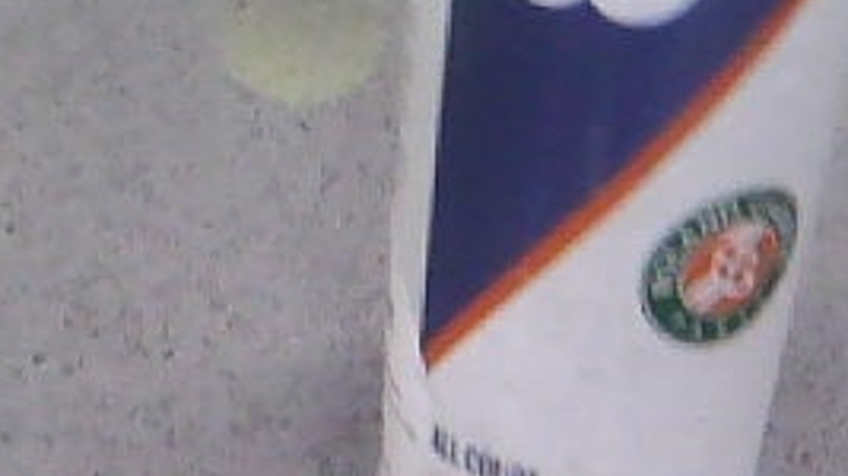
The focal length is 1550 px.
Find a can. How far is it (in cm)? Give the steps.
Pixel: (636, 131)
Edge pixels: (405, 87), (839, 120)
Span in pixels = √((839 - 405)² + (120 - 87)²) = 435 px
Real span ≈ 6.6 cm
Distance from the camera = focal length · real span / span in pixels = 1550 · 6.6 / 435 = 23.5 cm
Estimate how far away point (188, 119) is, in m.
0.490
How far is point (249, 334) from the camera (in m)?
0.401
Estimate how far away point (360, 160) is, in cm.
47.6
